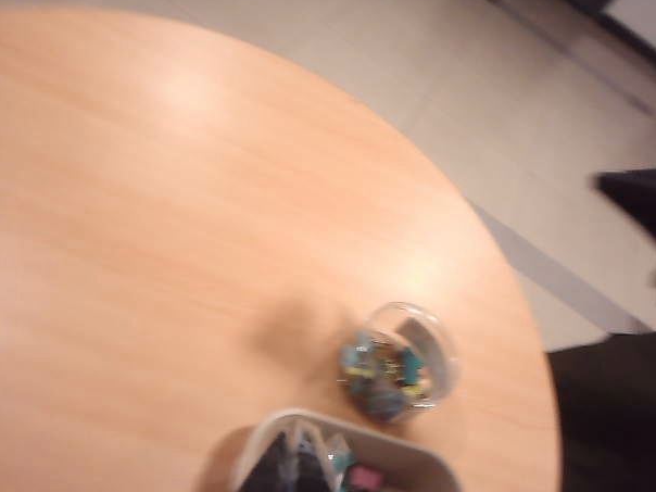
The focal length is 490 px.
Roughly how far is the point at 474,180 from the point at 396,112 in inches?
18.28

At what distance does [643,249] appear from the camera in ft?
7.934

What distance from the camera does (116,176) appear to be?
1.680 feet

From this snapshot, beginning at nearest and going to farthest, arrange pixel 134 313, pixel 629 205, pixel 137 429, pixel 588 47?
pixel 629 205, pixel 137 429, pixel 134 313, pixel 588 47

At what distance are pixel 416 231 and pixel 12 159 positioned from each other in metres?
0.450

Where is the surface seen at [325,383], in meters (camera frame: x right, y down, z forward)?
(-0.003, 0.131, 0.468)

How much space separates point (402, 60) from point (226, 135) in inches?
84.57

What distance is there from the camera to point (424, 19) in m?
2.902

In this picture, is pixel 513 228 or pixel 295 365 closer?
pixel 295 365

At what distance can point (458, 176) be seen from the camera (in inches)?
84.46

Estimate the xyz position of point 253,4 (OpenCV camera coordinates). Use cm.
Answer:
(-34.1, -110.8, 229.3)

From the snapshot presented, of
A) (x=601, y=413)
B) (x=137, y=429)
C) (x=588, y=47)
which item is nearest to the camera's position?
(x=137, y=429)

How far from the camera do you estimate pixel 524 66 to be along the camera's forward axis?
10.058ft

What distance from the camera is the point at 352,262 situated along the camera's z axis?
568 mm

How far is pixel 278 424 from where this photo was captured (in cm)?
38.1

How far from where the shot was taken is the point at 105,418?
0.385 metres

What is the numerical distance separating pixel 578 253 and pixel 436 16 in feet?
5.557

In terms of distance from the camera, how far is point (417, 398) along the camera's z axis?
438 mm

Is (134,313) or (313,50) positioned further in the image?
(313,50)

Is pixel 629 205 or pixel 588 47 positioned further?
pixel 588 47

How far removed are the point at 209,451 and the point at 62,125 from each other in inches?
14.30

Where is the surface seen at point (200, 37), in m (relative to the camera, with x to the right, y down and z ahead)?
(-0.176, -0.288, 0.690)

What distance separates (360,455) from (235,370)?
0.131 metres
